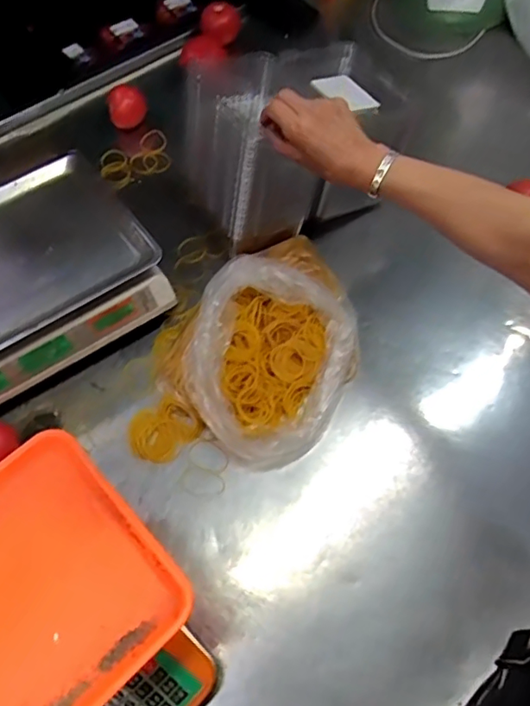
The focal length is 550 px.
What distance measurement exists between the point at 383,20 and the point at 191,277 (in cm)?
77.1

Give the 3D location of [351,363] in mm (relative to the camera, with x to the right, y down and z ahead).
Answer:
(111, 14, 709)

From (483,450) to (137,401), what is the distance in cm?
43.1

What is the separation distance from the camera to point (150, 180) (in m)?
0.936

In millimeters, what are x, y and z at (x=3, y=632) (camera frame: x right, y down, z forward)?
(-226, 242, 478)

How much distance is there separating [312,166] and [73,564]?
0.466 metres

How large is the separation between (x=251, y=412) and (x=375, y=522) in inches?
7.44

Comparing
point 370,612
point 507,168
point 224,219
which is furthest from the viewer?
point 507,168

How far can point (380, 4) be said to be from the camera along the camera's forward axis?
3.955ft

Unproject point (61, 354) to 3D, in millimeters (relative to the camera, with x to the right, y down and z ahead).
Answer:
(-251, 2, 683)

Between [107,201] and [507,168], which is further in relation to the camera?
[507,168]

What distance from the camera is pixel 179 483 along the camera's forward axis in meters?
0.651

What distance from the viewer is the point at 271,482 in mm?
657

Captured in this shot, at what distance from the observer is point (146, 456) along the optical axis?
2.198ft

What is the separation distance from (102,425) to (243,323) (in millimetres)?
220

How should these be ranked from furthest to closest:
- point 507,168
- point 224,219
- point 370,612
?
1. point 507,168
2. point 224,219
3. point 370,612

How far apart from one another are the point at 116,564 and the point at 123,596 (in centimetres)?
2.8

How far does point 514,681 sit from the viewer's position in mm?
312

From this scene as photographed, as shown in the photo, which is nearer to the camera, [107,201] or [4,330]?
[4,330]

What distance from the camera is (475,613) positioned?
0.571 metres

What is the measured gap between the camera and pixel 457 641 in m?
0.562

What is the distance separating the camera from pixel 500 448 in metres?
0.666

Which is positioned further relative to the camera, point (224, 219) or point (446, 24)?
point (446, 24)
